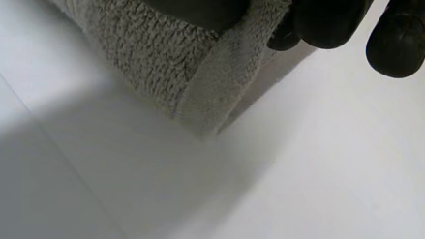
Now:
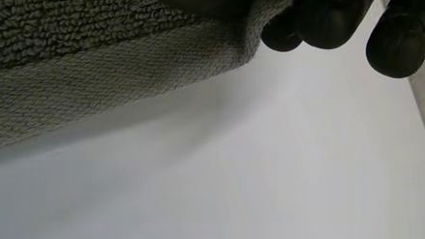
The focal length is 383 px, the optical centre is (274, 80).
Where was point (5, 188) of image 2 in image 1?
[211, 177]
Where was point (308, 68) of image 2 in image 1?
[350, 67]
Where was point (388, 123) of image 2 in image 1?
out of view
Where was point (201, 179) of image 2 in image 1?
[308, 157]
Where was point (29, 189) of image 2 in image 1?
[222, 176]
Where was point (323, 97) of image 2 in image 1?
[368, 85]
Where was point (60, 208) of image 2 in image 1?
[240, 185]
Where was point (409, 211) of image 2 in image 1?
out of view
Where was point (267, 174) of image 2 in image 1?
[348, 148]
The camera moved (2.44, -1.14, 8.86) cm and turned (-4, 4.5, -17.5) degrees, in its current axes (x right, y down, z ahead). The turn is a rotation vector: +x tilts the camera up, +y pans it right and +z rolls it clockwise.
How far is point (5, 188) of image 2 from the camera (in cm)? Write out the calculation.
Match in image 1: (211, 177)
Lens distortion: small
With the camera's turn undone = (211, 177) rotated by (4, -4.5, 17.5) degrees = (159, 123)
Disparity in x = 159 − 5 = 154 px
Pixels from centre = 159 − 274 = -115 px
Depth = (focal length × move right − pixels from centre × move ahead) ÷ disparity = (383 × 2.44 − (-115) × 8.86) ÷ 154 = (934.52 − (-1018.9)) ÷ 154 = 1953.42 ÷ 154 = 12.7 cm
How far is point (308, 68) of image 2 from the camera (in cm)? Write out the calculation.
Match in image 1: (350, 67)
Lens distortion: small
With the camera's turn undone = (350, 67) rotated by (4, -4.5, 17.5) degrees = (324, 60)
Disparity in x = 324 − 308 = 16 px
Pixels from centre = 324 − 274 = 50 px
Depth = (focal length × move right − pixels from centre × move ahead) ÷ disparity = (383 × 2.44 − 50 × 8.86) ÷ 16 = (934.52 − 443) ÷ 16 = 491.52 ÷ 16 = 30.7 cm
